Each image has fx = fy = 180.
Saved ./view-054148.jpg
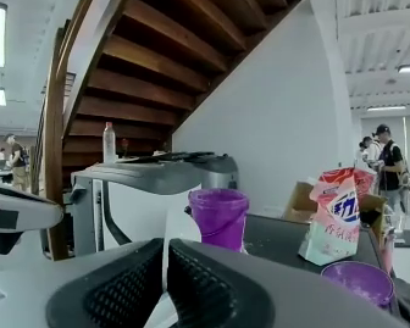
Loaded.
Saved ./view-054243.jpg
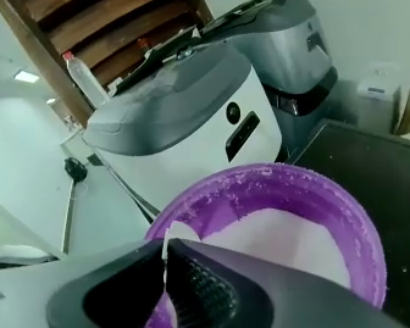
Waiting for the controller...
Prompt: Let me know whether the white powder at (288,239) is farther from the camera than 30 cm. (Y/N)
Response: N

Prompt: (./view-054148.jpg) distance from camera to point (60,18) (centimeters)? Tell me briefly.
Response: Close to 101.5 cm.

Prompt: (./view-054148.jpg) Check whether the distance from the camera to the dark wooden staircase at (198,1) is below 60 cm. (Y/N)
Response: N

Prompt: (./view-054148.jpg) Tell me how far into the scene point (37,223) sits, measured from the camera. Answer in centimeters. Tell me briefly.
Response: Depth: 14.2 cm.

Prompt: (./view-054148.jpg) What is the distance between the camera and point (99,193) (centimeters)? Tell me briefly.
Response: Point (99,193) sits about 73.8 cm away.

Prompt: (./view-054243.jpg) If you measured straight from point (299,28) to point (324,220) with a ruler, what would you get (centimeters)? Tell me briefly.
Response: Just about 82.2 cm.

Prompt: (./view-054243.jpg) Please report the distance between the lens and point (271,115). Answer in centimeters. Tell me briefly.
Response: Point (271,115) sits about 57.5 cm away.

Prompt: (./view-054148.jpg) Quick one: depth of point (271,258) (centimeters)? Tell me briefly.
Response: The depth is 46.3 cm.

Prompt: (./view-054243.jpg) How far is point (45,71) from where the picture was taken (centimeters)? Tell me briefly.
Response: Point (45,71) sits about 88.8 cm away.

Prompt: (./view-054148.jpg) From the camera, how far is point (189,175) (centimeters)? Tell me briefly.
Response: About 89.1 cm.

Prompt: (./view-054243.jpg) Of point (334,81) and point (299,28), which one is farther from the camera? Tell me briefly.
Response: It's point (334,81).

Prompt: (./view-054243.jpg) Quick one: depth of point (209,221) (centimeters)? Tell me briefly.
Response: 19.5 cm or so.

